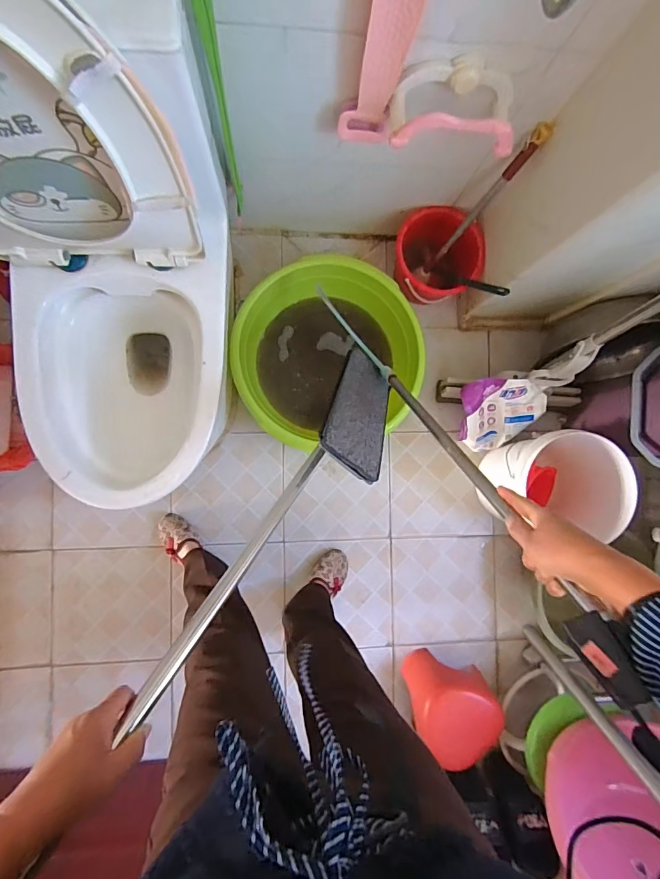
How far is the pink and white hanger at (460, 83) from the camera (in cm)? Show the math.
Endpoints: (389, 105), (511, 105)
Physical span: about 20.4 cm
Apparent span = 511 - 389 = 122 px
Focal length: about 440 px
Distance from the camera = focal length * physical span / apparent span = 440 * 20.4 / 122 = 73.6 cm
